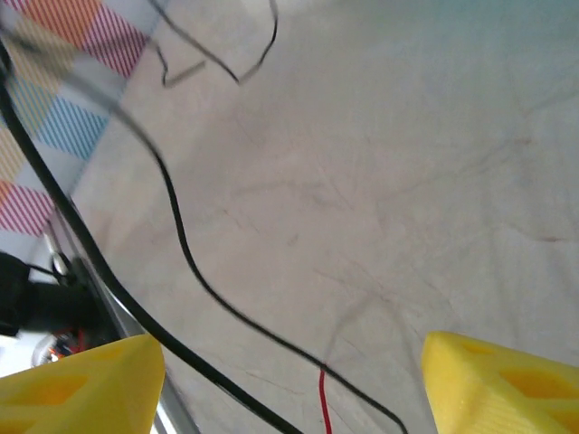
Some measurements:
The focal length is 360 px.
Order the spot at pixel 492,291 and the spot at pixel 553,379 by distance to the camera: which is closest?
the spot at pixel 553,379

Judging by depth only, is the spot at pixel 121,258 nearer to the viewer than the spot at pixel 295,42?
no

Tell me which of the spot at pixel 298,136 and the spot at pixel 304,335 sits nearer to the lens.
the spot at pixel 304,335

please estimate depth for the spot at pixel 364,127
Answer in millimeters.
258 mm

